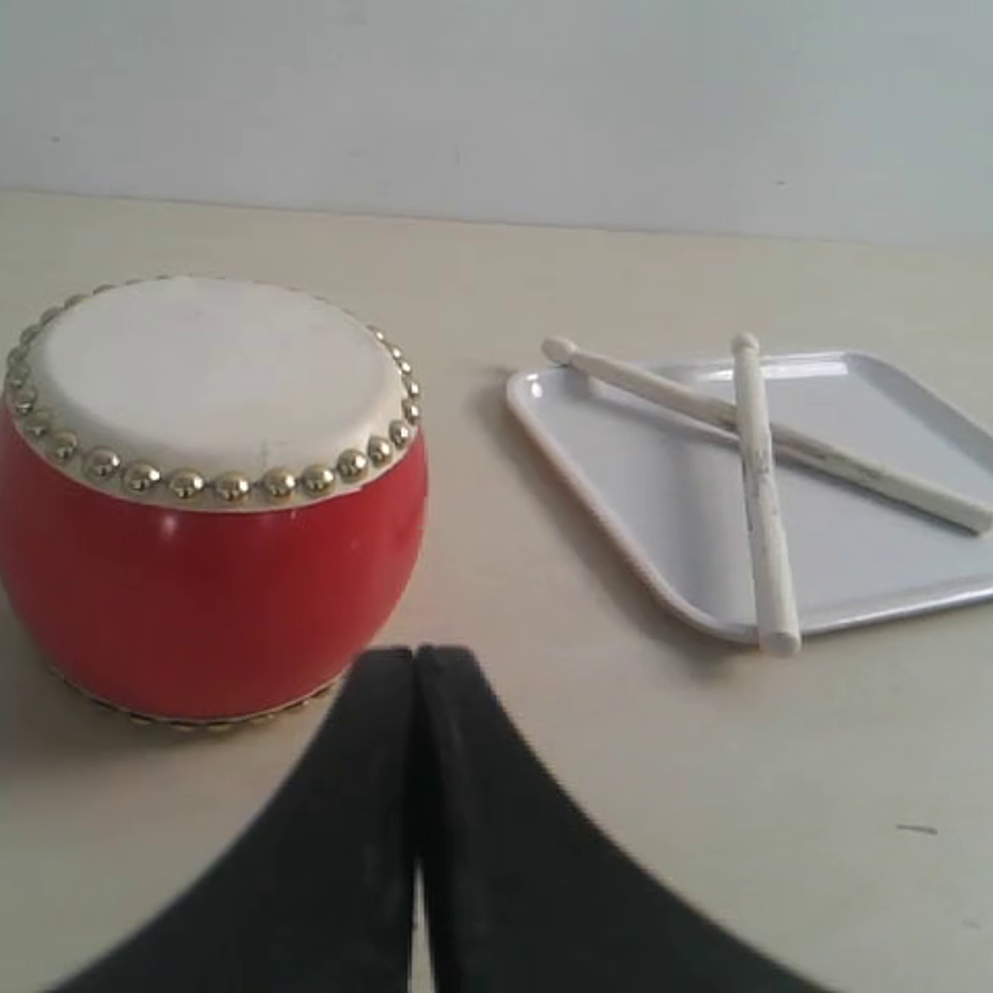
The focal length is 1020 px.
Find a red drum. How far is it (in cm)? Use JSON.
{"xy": [205, 507], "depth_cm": 26.7}
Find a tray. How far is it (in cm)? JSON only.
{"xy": [969, 559], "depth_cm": 45.9}
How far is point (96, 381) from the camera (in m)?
0.28
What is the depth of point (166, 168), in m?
0.64
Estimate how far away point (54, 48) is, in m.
0.58
